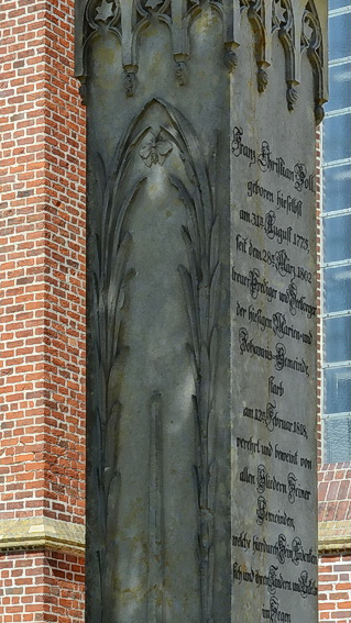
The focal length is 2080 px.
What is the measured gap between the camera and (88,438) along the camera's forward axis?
6.41m

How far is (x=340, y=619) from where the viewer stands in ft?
43.1

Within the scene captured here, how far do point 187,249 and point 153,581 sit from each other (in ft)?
3.24

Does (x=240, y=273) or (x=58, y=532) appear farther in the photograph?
(x=58, y=532)

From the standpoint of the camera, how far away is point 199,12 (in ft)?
20.8

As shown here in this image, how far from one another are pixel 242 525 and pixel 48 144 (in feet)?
26.9

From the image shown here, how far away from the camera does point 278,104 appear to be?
6.55 m

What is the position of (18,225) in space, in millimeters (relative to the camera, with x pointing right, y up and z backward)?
(-1062, 579, -14017)

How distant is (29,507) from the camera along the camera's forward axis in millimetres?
13600

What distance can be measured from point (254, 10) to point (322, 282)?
779 centimetres

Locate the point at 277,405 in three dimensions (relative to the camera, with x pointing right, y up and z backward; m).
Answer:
(0.31, -0.29, -6.38)

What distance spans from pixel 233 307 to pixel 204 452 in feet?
1.43

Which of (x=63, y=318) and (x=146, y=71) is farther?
(x=63, y=318)

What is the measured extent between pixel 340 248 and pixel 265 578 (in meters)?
7.98

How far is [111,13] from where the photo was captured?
6579mm

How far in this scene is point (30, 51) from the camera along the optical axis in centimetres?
1415

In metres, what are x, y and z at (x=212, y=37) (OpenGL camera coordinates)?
(0.11, 0.83, -6.30)

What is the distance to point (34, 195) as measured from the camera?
13915 millimetres

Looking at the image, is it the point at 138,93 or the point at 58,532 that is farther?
the point at 58,532

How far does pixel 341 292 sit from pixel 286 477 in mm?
7666

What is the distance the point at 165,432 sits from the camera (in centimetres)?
620
